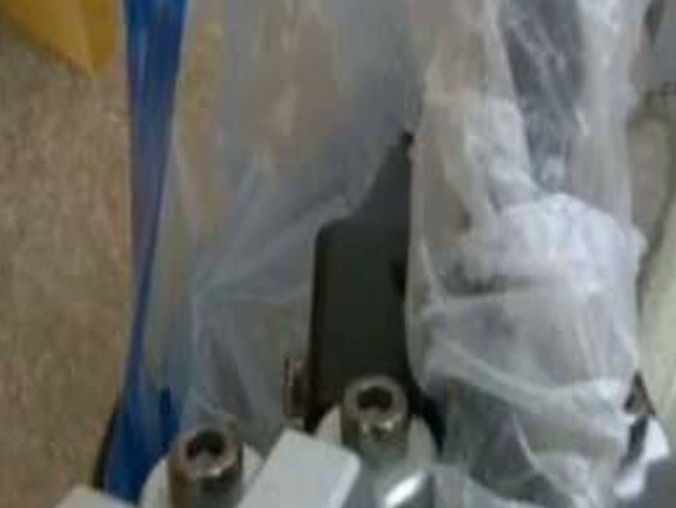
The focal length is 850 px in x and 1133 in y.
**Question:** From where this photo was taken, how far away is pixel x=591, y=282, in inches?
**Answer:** 4 inches

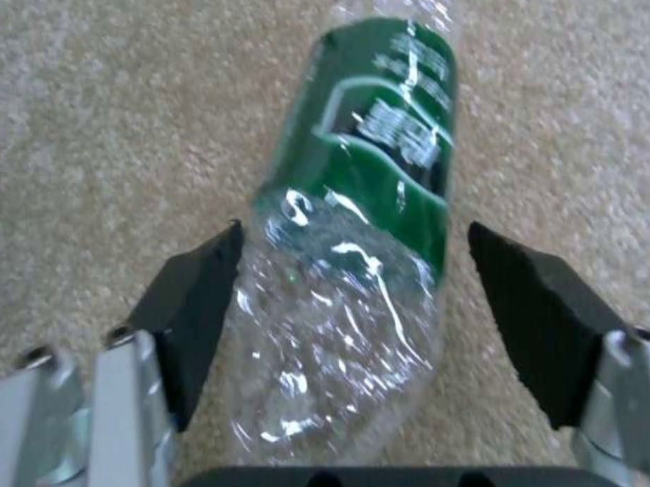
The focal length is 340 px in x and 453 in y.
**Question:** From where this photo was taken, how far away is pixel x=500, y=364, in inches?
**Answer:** 5 inches

